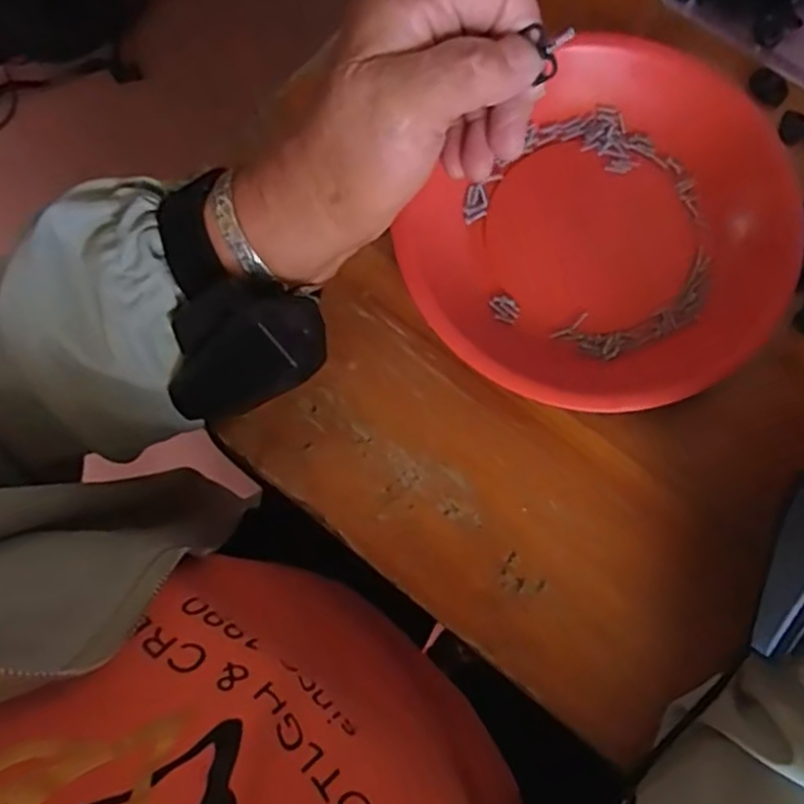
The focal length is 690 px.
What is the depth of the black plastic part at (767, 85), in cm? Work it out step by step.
Edges: (750, 74), (784, 100)
Real span ~ 2.3 cm
Apparent span = sqrt((784 - 750)**2 + (100 - 74)**2) = 43 px
Distance = focal length * real span / apparent span = 690 * 2.3 / 43 = 36.9 cm
